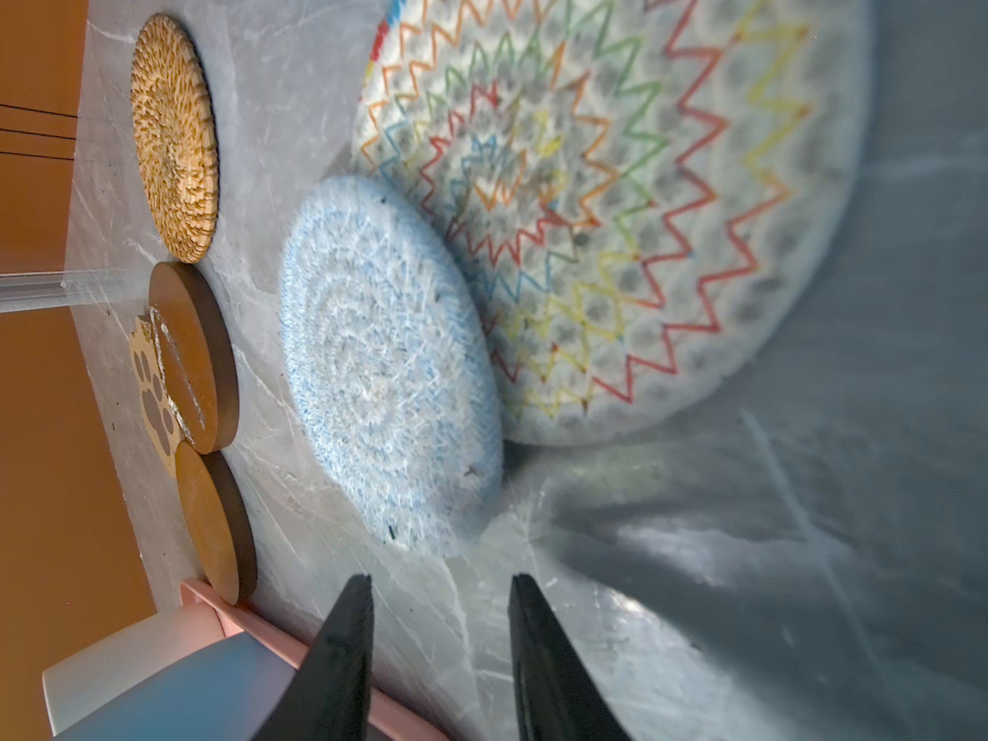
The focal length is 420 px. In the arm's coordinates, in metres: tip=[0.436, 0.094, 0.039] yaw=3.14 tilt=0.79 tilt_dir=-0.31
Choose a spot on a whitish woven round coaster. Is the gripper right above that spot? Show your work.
Whitish woven round coaster: at (624, 150)
Where the gripper would land: (505, 542)
Error right in the picture ≈ 0.025 m
Error up in the picture ≈ 0.087 m
Picture right, in the arm's axes = (cos(yaw), sin(yaw)) = (cos(3.14), sin(3.14)) = (-1.000, 0.002)
Picture up, in the arm's axes = (-sin(yaw), cos(yaw)) = (-0.002, -1.000)
Move = error right × picture right + error up × picture up = 0.025 × (-1.000, 0.002) + 0.087 × (-0.002, -1.000) = (-0.025, -0.087) m
Goal = tip + move = (0.436, 0.094) + (-0.025, -0.087) = (0.411, 0.007) m
Length of the move = √((-0.025)² + (-0.087)²) = 0.091 m
Lined up (within 0.02 m)? 0.091 ≥ 0.02, so no
